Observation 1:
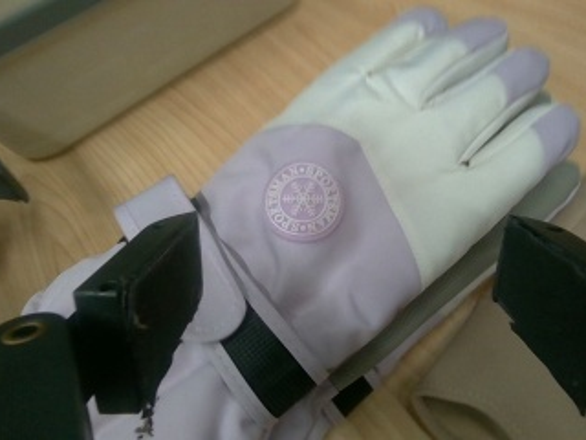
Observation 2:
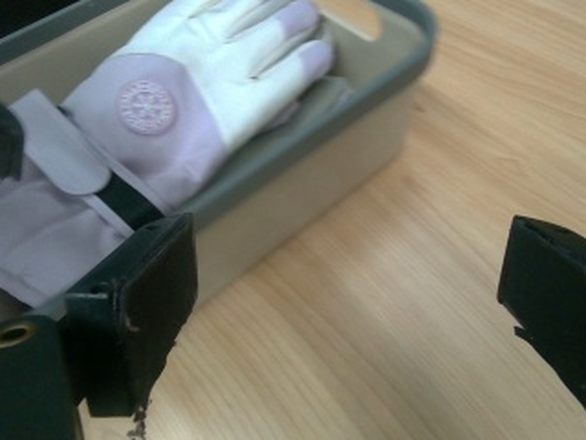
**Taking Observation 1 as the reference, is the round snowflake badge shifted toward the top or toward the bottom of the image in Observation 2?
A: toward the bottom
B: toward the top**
B

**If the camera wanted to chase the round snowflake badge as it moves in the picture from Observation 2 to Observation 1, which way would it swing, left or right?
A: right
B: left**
A

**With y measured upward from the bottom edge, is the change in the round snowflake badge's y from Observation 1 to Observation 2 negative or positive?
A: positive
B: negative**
A

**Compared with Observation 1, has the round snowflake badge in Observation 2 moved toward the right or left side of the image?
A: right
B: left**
B

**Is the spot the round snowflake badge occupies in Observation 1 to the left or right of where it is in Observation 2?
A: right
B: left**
A

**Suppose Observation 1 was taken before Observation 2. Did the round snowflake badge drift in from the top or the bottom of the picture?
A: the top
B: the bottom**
B

